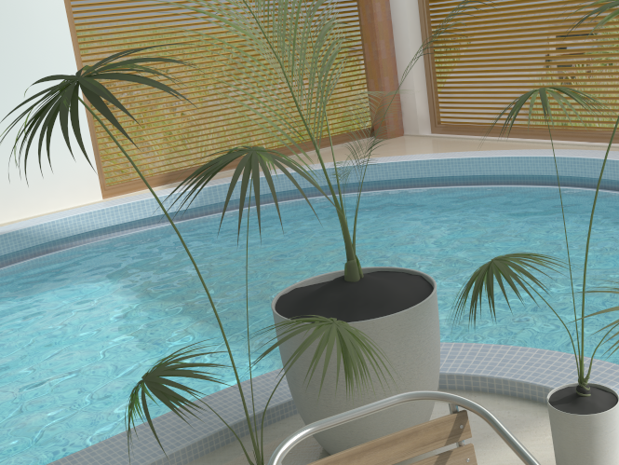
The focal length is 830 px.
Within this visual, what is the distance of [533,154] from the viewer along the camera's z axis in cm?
858

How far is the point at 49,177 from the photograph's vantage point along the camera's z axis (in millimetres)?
9290

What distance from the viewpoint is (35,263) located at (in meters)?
8.34

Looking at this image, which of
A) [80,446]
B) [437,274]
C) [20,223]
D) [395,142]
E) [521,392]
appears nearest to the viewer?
[521,392]

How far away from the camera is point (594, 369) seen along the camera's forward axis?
3577 mm

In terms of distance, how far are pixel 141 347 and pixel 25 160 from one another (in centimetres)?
377

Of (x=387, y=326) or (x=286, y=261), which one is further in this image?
(x=286, y=261)

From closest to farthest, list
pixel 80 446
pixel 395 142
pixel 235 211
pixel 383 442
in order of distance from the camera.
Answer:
pixel 383 442
pixel 80 446
pixel 235 211
pixel 395 142

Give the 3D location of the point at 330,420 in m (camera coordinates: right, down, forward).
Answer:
(0.06, 0.47, 2.09)

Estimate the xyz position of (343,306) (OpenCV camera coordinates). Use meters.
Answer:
(0.13, 0.28, 3.13)

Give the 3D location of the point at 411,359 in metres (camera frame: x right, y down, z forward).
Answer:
(0.38, 0.47, 3.07)

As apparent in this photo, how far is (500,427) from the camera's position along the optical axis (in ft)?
6.71

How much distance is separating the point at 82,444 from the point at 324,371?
98.0 inches

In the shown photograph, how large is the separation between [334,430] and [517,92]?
314 inches

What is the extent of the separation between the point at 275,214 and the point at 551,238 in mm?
3289

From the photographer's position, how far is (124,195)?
977 cm

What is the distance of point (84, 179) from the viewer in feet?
31.2

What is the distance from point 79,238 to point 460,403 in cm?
730

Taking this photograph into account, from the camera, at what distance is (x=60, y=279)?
25.0ft

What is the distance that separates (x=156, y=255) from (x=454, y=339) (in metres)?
3.81

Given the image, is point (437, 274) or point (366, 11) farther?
point (366, 11)

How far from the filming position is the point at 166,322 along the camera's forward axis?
19.9 ft

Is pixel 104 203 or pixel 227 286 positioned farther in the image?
pixel 104 203
